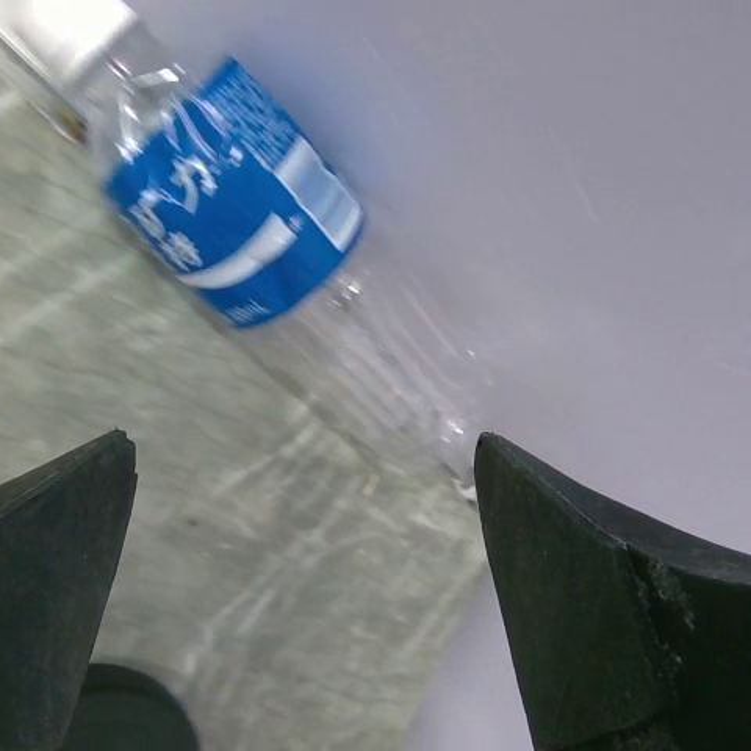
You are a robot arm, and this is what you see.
If the robot picked up the white cap near (64,32), it would carry it to the bottle by moving it to the right in the frame.
In this shot, the vertical image direction of the bottle with respect to the white cap near (64,32) is down.
